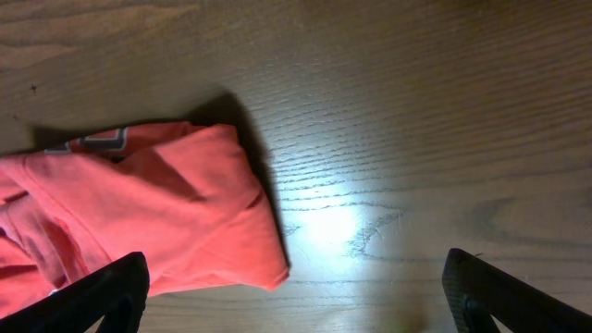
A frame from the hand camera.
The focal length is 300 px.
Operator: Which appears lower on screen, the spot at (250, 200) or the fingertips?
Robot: The fingertips are lower in the photo.
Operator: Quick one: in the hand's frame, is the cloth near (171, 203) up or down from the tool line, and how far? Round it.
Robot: It's 0.05 metres down in the gripper's frame.
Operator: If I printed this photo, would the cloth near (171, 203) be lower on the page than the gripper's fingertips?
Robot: No.
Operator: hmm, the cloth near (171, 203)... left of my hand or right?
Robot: Going by the photo, left.
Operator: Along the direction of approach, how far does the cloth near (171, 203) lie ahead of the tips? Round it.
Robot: Approximately 0.12 metres.
